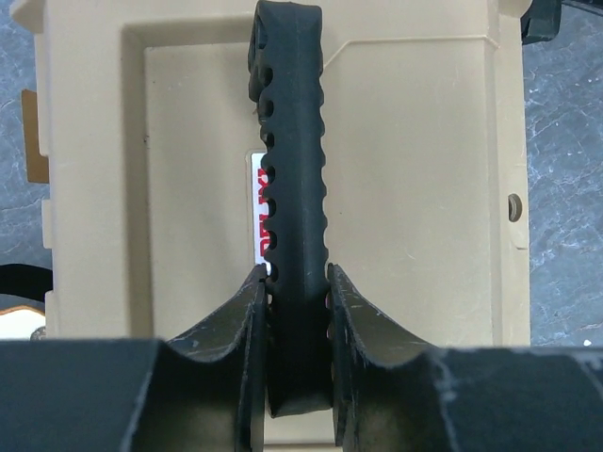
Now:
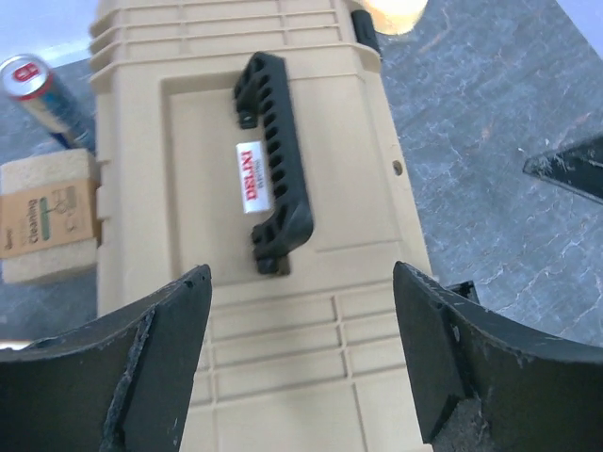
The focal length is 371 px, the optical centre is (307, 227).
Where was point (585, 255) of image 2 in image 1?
out of view
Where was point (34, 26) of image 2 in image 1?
out of view
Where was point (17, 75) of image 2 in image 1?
out of view
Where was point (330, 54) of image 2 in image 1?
out of view
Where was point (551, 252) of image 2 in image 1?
out of view
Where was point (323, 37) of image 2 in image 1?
out of view
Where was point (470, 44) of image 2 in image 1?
out of view
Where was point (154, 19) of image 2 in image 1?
out of view
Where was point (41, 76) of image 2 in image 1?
out of view
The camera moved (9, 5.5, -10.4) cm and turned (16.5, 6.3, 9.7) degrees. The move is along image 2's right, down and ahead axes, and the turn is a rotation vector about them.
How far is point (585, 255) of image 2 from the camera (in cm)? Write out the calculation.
Same point in image 1: out of view, so can't triangulate
Estimated depth ≈ 50.5 cm
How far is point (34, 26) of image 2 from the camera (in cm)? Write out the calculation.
Same point in image 1: out of view, so can't triangulate
Estimated depth ≈ 50.0 cm
